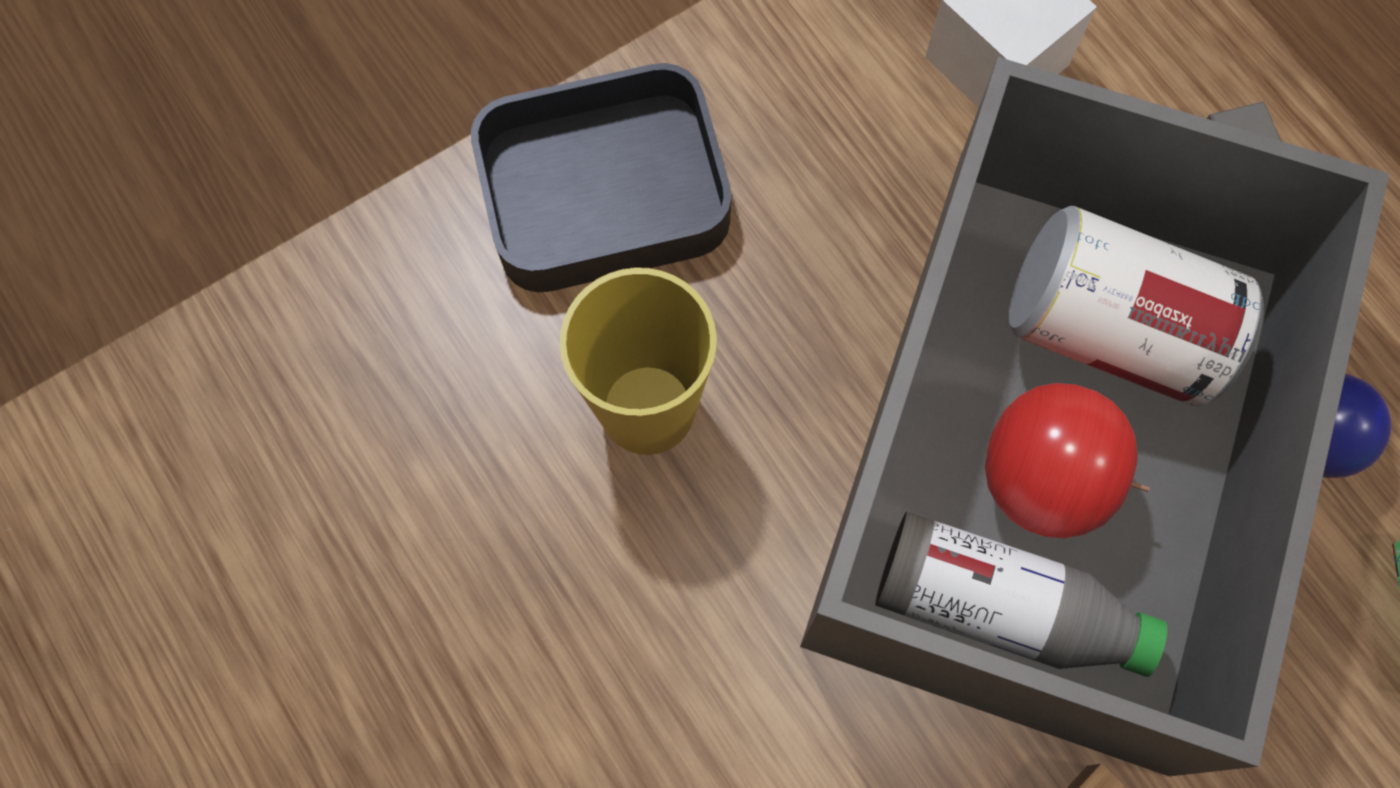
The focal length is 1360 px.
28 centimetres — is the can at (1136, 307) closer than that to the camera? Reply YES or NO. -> NO
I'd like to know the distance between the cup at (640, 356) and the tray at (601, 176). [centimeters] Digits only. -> 12.2
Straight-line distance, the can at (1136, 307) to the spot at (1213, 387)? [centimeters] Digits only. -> 6.2
